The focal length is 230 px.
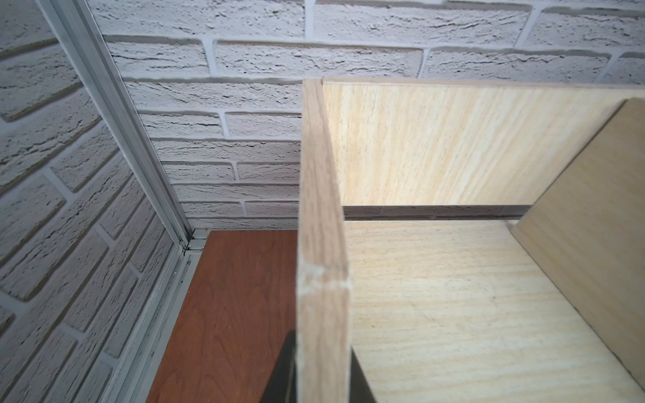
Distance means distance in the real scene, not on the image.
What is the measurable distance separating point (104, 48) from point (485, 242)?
51.2 cm

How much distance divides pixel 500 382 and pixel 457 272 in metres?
0.07

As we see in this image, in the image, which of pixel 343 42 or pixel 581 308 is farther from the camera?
pixel 343 42

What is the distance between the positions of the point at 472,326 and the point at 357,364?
0.407 feet

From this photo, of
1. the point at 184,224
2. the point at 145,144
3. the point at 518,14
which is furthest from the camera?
the point at 184,224

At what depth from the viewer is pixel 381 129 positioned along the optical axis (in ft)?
0.48

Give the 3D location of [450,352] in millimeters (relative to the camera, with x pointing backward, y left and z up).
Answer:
(-145, -86, -96)

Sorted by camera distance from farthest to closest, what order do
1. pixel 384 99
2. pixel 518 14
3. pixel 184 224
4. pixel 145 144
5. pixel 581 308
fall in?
1. pixel 184 224
2. pixel 145 144
3. pixel 518 14
4. pixel 581 308
5. pixel 384 99

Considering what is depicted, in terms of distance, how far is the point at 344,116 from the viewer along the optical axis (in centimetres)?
13.9

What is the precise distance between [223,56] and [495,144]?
1.127ft

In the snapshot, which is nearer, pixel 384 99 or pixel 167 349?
pixel 384 99

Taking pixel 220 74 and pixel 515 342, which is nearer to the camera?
pixel 515 342

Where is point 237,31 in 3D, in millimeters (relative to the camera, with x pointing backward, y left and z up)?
(-304, 109, 206)

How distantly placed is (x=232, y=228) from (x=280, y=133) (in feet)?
0.88

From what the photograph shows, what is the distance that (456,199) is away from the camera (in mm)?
185

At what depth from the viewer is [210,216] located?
0.52 metres

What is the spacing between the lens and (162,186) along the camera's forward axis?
44.6cm

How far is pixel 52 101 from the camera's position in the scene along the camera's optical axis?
26.5 cm

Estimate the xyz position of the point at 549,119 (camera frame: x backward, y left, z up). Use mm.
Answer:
(-147, -152, 46)

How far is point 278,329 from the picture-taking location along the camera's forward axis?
0.37 m

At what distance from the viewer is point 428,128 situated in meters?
0.15

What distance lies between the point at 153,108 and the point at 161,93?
0.107ft

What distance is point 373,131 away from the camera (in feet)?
0.48
